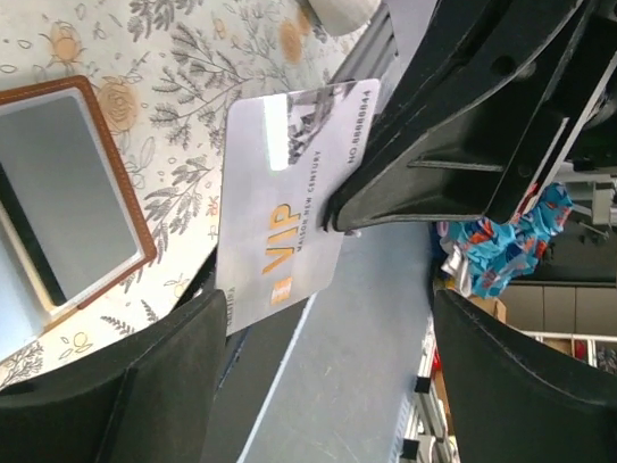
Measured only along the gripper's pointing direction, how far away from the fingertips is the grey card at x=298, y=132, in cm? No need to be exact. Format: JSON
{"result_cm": 2}
